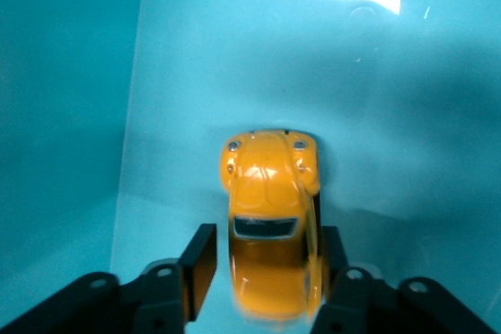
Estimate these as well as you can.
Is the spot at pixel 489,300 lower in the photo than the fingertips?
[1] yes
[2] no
[1]
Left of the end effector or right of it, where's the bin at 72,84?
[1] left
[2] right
[1]
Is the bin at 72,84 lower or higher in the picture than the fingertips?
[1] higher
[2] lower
[1]
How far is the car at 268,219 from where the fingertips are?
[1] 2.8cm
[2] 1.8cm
[1]
